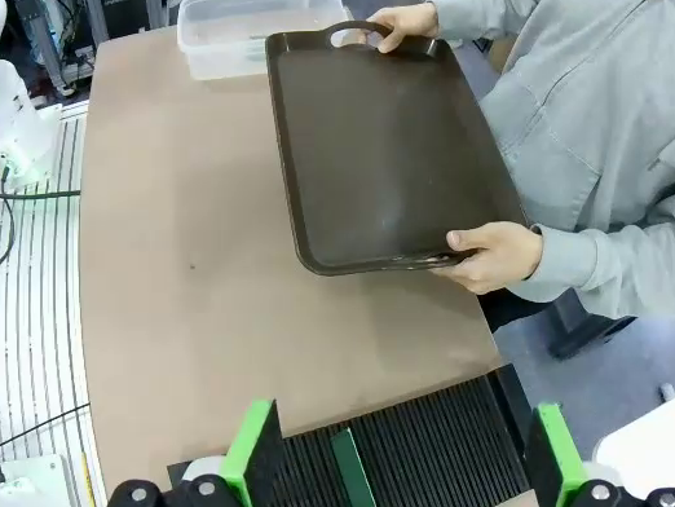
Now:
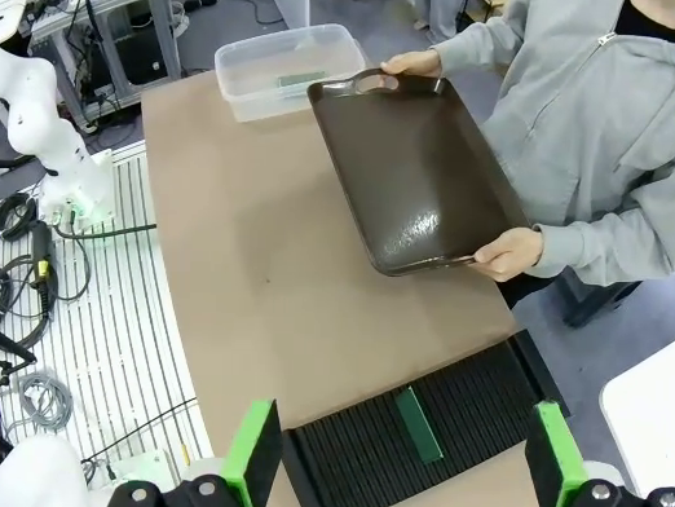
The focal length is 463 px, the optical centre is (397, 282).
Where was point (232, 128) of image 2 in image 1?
[187, 87]
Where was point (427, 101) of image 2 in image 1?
[416, 65]
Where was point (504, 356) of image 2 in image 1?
[481, 395]
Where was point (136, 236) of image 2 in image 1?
[68, 201]
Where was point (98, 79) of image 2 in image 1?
[81, 39]
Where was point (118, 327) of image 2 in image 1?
[32, 305]
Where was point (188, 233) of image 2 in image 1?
[112, 201]
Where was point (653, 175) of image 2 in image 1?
out of view
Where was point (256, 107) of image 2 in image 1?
[215, 63]
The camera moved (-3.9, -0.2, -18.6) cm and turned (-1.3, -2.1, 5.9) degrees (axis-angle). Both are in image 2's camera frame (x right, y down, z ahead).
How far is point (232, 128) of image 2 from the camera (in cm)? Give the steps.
Same point in image 1: (187, 87)
Lens distortion: too large to triangulate
Depth ~ 96.7 cm
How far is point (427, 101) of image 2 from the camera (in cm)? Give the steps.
Same point in image 1: (416, 65)
Lens distortion: too large to triangulate
Depth ~ 83.3 cm
